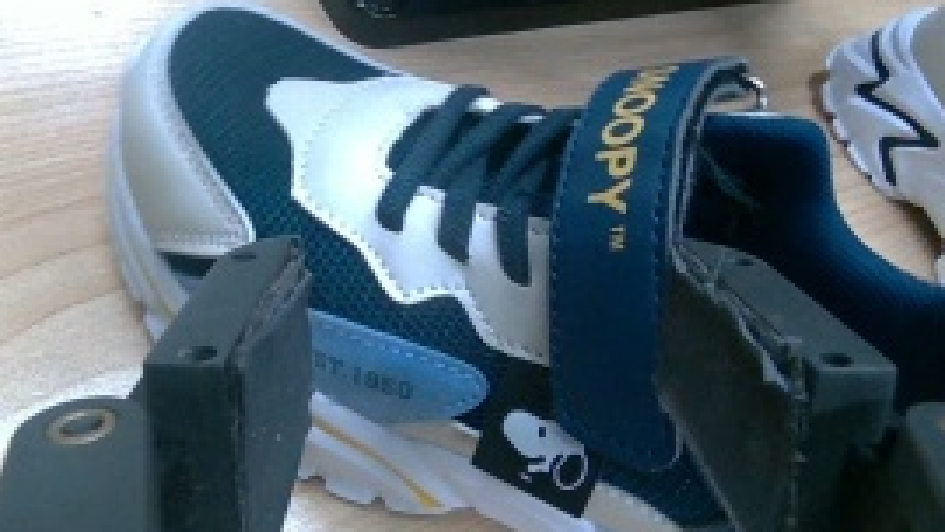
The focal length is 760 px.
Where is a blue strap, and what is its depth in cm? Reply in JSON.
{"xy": [621, 194], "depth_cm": 11.9}
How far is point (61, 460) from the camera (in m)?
0.068
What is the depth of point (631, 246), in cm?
11.5
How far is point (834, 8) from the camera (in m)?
0.394
